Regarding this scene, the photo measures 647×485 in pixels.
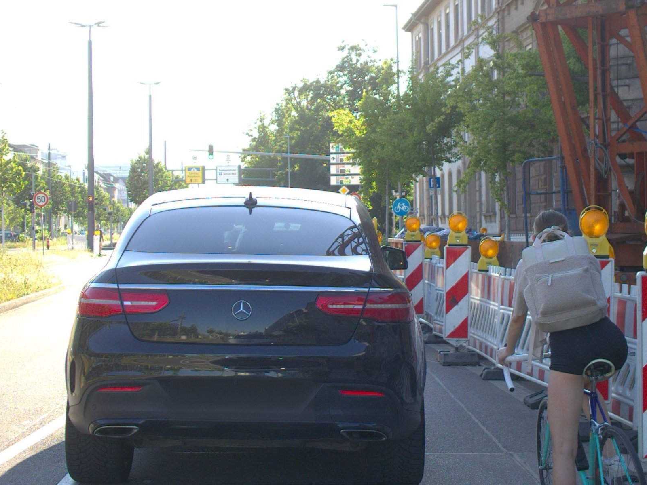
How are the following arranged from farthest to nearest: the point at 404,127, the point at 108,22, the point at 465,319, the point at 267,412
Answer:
1. the point at 108,22
2. the point at 404,127
3. the point at 465,319
4. the point at 267,412

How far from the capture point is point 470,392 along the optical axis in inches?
503

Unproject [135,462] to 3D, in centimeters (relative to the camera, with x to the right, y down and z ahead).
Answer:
(-110, 128, 809)

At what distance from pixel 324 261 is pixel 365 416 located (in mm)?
844

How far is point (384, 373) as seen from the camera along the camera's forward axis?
277 inches

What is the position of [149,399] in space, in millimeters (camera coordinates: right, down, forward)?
(-888, 792, 7044)

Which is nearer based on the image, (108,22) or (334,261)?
(334,261)

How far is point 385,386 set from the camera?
7.05 metres

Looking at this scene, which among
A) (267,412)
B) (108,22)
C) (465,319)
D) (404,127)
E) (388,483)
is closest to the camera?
(267,412)

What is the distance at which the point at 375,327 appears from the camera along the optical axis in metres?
7.03

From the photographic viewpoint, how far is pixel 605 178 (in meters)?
15.4

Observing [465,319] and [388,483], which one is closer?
[388,483]

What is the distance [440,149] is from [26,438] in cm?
3483

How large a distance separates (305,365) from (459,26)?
5833cm

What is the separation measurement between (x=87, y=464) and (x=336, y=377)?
1664 millimetres

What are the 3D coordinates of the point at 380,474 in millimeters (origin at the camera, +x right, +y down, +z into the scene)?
(316, 1281, 7701)

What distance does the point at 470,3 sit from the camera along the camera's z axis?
60.3 metres

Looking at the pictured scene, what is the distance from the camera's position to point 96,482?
25.4 ft

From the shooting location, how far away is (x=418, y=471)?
760cm

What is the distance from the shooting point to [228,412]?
692 centimetres

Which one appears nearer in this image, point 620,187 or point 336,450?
point 336,450

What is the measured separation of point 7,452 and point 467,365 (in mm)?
6921

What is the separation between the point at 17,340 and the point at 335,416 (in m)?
11.5
